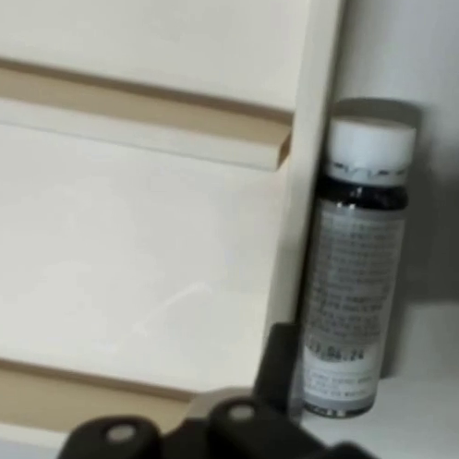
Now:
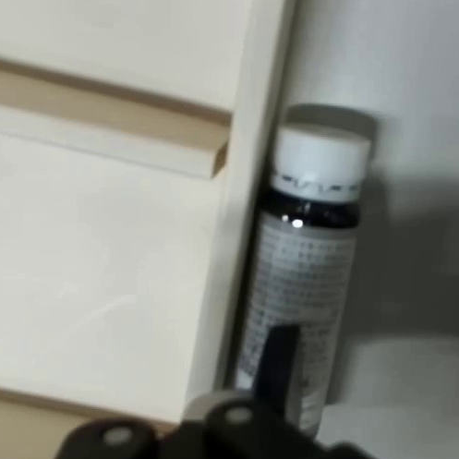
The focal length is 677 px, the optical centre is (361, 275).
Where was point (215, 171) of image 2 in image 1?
[279, 163]
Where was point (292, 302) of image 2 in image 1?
[346, 280]
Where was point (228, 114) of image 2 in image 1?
[289, 112]
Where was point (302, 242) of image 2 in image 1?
[354, 224]
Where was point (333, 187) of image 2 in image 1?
[382, 172]
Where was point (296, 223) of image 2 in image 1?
[350, 206]
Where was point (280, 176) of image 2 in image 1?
[333, 164]
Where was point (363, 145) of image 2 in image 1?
[409, 133]
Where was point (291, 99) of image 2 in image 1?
[342, 94]
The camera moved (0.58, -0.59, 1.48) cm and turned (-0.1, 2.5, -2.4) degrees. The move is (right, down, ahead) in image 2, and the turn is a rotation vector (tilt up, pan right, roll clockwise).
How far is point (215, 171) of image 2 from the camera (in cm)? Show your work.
In image 1: (279, 163)
Lens distortion: small
With the camera's turn undone = (279, 163) rotated by (0.1, -2.5, 2.4) degrees = (254, 157)
Parallax in x = 254 - 215 = 39 px
Pixels from centre = 254 - 361 = -107 px
Depth = (focal length * move right - pixels from centre * move ahead) / parallax = (677 * 0.58 - (-107) * 1.48) / 39 = (392.66 - (-158.36)) / 39 = 551.02 / 39 = 14.1 cm
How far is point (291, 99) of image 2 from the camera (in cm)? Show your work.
In image 1: (342, 94)
Lens distortion: small
With the camera's turn undone = (342, 94) rotated by (0.1, -2.5, 2.4) degrees = (320, 91)
Parallax in x = 320 - 291 = 29 px
Pixels from centre = 320 - 361 = -41 px
Depth = (focal length * move right - pixels from centre * move ahead) / parallax = (677 * 0.58 - (-41) * 1.48) / 29 = (392.66 - (-60.68)) / 29 = 453.34 / 29 = 15.6 cm
